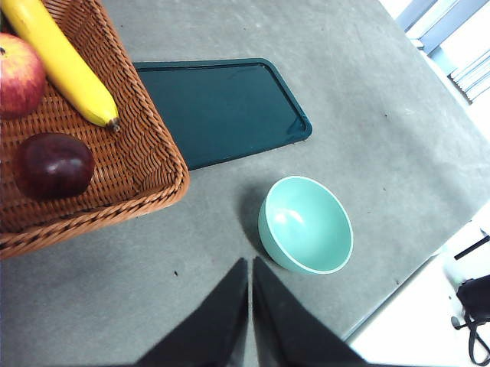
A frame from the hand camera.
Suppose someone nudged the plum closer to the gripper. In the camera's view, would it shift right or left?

Right

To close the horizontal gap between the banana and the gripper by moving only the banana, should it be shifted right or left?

Right

